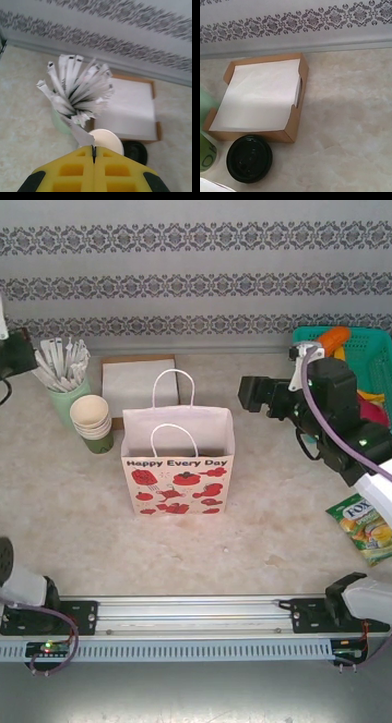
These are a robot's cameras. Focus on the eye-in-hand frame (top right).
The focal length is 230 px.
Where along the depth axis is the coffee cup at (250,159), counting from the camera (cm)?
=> 46.9 centimetres
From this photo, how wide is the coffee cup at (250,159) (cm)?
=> 9.4 centimetres
